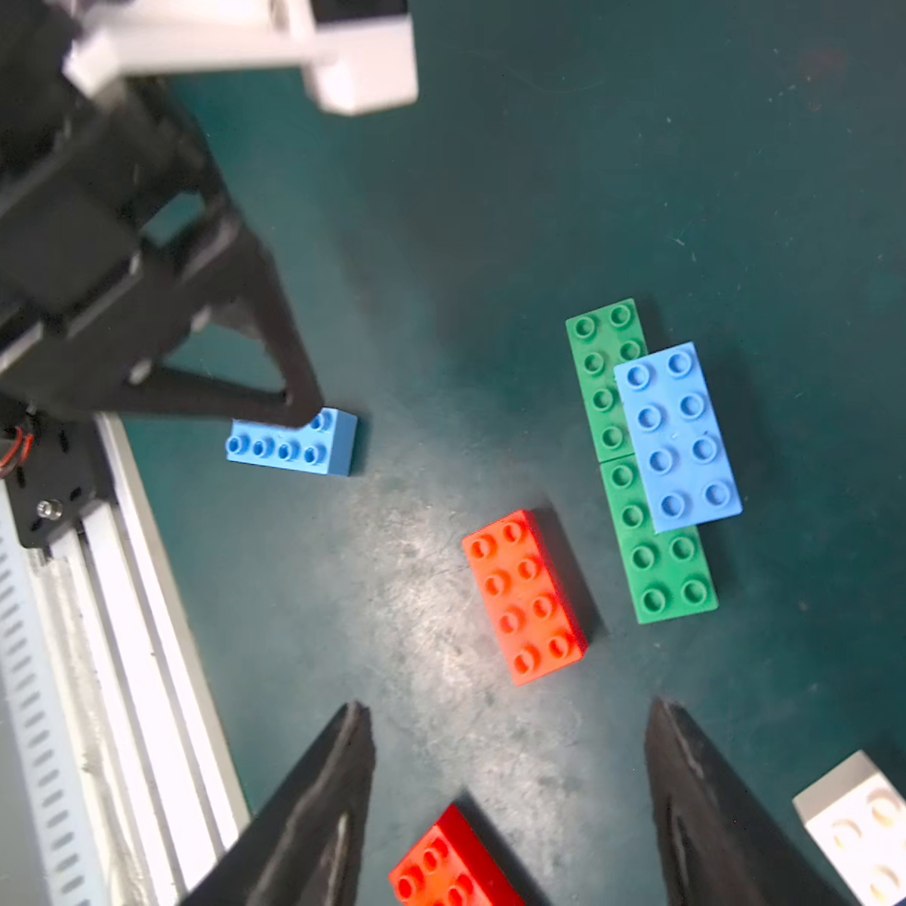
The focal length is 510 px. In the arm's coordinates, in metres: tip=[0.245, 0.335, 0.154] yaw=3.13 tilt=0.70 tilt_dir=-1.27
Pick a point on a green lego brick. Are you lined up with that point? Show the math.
Green lego brick: at (607, 337)
Where the gripper would land if it went straight down: (576, 638)
Gap right in the image ≈ 0.018 m
Gap up in the image ≈ 0.125 m
Image right, in the arm's axes = (cos(yaw), sin(yaw)) = (cos(3.13), sin(3.13)) = (-1.000, 0.012)
Image up, in the arm's axes = (-sin(yaw), cos(yaw)) = (-0.012, -1.000)
Move = gap right × image right + gap up × image up = 0.018 × (-1.000, 0.012) + 0.125 × (-0.012, -1.000) = (-0.019, -0.125) m
New position = tip + move = (0.245, 0.335) + (-0.019, -0.125) = (0.226, 0.210) m
Length of the move = √((-0.019)² + (-0.125)²) = 0.126 m
Lined up (within 0.02 m)? 0.126 ≥ 0.02, so no
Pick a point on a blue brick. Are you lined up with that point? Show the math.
Blue brick: at (688, 476)
Where the gripper would land if it went straight down: (576, 638)
Gap right in the image ≈ 0.046 m
Gap up in the image ≈ 0.062 m
Image right, in the arm's axes = (cos(yaw), sin(yaw)) = (cos(3.13), sin(3.13)) = (-1.000, 0.012)
Image up, in the arm's axes = (-sin(yaw), cos(yaw)) = (-0.012, -1.000)
Move = gap right × image right + gap up × image up = 0.046 × (-1.000, 0.012) + 0.062 × (-0.012, -1.000) = (-0.047, -0.061) m
New position = tip + move = (0.245, 0.335) + (-0.047, -0.061) = (0.198, 0.274) m
Length of the move = √((-0.047)² + (-0.061)²) = 0.077 m
Lined up (within 0.02 m)? 0.077 ≥ 0.02, so no
